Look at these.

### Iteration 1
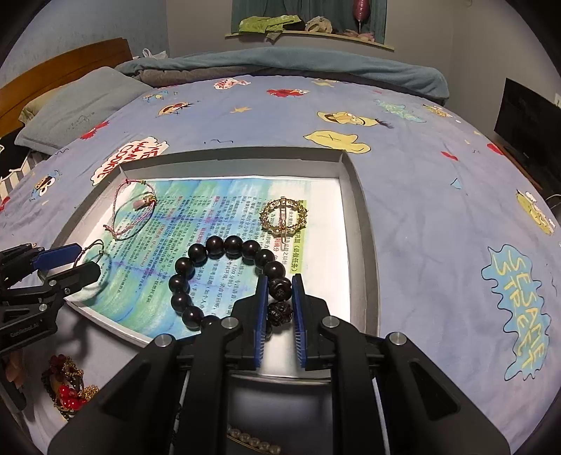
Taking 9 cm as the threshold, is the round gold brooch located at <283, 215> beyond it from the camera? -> yes

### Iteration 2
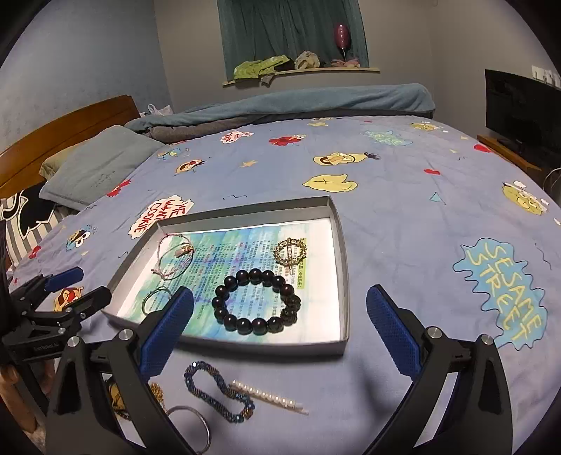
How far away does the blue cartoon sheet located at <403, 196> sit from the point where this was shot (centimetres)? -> 30.6 cm

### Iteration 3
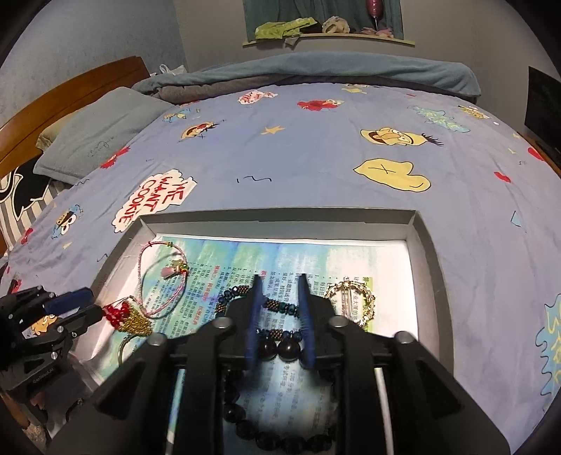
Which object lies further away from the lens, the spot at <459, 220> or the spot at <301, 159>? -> the spot at <301, 159>
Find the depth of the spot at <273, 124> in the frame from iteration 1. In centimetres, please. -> 35.0 cm
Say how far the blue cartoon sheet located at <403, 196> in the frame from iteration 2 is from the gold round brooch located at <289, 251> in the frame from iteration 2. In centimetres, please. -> 21.4 cm
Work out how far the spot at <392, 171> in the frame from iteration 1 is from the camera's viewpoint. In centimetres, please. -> 23.8 cm
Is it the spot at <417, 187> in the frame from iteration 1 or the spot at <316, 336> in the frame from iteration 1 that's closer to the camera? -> the spot at <316, 336> in the frame from iteration 1
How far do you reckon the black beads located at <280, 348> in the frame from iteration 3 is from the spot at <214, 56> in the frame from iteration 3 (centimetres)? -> 240.9 cm
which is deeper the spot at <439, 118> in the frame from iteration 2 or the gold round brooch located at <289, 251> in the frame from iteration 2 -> the spot at <439, 118> in the frame from iteration 2
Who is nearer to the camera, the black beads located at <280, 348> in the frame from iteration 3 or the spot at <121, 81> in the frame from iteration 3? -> the black beads located at <280, 348> in the frame from iteration 3
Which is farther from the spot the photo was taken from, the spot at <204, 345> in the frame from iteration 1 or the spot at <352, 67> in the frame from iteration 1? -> the spot at <352, 67> in the frame from iteration 1
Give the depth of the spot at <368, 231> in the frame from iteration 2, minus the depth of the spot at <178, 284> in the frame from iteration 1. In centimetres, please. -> 12.3 cm
